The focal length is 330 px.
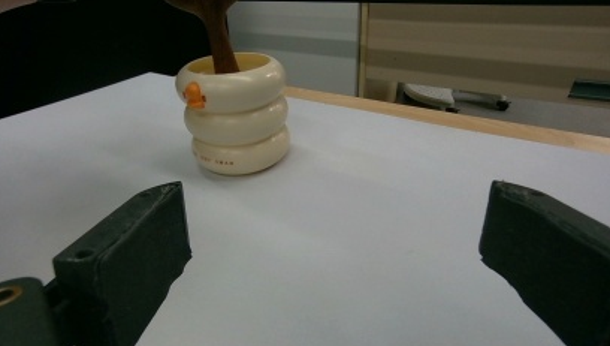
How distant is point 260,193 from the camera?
0.973 feet

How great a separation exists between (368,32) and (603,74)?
2.769 ft

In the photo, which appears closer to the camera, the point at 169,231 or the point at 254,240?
the point at 169,231

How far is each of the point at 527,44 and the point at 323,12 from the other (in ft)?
2.664

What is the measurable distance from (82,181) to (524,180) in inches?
16.78

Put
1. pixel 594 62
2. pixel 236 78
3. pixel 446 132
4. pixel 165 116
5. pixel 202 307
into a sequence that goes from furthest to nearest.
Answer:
1. pixel 594 62
2. pixel 165 116
3. pixel 446 132
4. pixel 236 78
5. pixel 202 307

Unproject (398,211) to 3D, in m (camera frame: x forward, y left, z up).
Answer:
(0.268, -0.077, -0.032)

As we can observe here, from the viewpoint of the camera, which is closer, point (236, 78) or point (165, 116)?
point (236, 78)

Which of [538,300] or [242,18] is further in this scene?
[242,18]

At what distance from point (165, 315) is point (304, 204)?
133mm

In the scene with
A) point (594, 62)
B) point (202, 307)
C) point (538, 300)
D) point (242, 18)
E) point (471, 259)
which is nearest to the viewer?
point (538, 300)

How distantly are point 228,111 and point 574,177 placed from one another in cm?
32.0

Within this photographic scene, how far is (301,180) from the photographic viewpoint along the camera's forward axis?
0.312m

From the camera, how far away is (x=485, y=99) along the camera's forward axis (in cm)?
193.5

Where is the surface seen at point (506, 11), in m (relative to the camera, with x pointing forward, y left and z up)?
(1.122, -0.700, 0.563)

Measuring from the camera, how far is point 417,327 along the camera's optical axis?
183mm

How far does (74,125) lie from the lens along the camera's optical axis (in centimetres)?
44.9

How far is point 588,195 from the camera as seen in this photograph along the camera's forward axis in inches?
10.74

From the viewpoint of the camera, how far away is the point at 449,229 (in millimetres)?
247

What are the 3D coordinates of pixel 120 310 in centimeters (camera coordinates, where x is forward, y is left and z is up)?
(6.2, 3.5, -2.6)

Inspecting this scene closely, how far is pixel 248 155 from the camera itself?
308 millimetres

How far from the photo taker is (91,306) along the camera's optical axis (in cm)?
5.8

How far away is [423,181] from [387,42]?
49.54 inches
